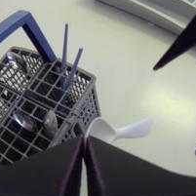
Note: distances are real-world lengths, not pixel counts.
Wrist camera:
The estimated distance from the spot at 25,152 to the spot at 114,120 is 17.5 centimetres.
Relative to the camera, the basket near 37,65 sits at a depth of 28.6 centimetres.
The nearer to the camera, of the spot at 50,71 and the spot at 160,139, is the spot at 50,71.
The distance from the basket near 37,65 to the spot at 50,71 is 2.5 centimetres.
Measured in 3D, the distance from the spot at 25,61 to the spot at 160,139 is 23.5 centimetres.
